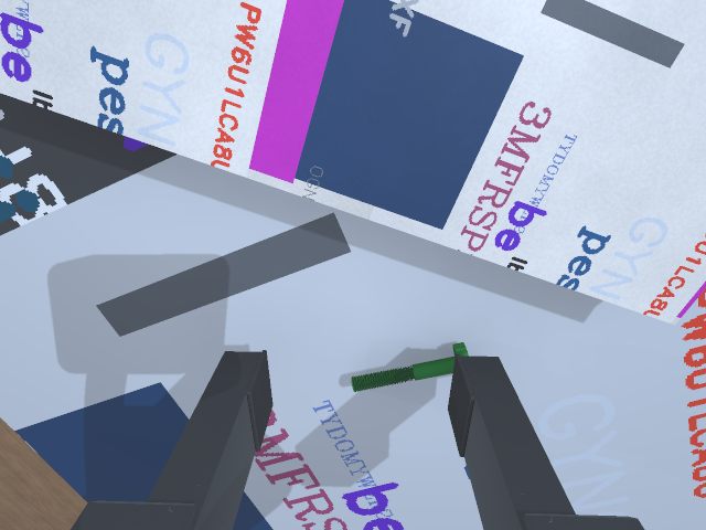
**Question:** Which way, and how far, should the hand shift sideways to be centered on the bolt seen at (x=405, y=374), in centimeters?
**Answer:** 1.7 centimeters to the right

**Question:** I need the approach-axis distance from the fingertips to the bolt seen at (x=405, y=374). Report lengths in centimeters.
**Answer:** around 1.2 centimeters

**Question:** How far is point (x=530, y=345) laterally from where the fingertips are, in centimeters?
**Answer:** 6.4 centimeters to the right

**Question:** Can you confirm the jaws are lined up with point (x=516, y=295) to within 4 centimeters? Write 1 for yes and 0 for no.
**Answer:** 0

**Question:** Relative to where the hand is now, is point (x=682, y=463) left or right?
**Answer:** right

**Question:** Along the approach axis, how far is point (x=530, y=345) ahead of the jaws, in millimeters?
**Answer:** around 21 millimeters

